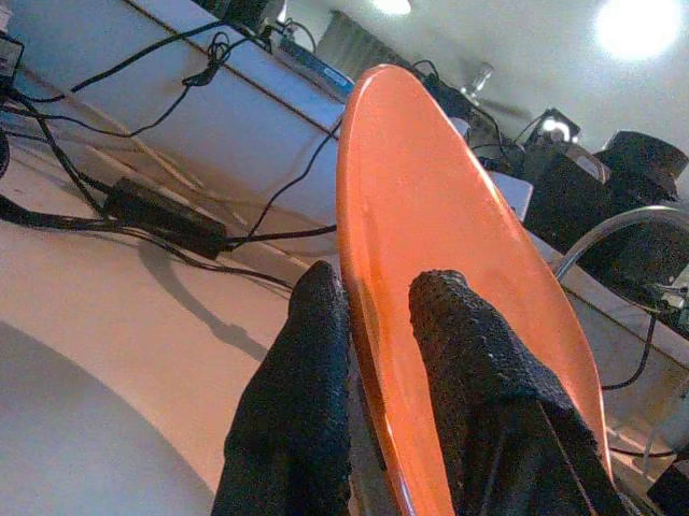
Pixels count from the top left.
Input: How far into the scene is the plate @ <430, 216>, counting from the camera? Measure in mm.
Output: ~196 mm
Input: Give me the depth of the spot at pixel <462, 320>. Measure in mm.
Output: ~78 mm
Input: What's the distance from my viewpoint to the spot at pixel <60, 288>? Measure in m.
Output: ~0.305 m
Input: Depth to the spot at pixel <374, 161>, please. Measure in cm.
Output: ~15.9 cm
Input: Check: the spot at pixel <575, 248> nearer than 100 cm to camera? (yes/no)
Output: yes
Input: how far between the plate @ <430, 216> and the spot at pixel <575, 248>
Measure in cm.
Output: ~46.7 cm
